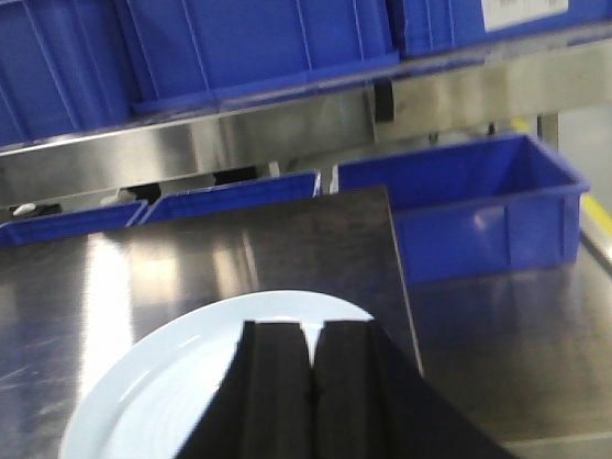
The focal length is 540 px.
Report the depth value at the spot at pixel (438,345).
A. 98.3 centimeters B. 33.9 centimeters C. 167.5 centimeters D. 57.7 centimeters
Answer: A
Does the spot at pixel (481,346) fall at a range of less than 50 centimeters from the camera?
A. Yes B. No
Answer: B
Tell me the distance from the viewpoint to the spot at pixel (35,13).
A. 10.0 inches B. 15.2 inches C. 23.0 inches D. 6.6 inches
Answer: C
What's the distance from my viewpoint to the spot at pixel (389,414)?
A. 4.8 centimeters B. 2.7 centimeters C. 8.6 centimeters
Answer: C
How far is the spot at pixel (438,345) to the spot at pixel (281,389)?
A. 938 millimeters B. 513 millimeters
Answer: A
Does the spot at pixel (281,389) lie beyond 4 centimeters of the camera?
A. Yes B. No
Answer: A
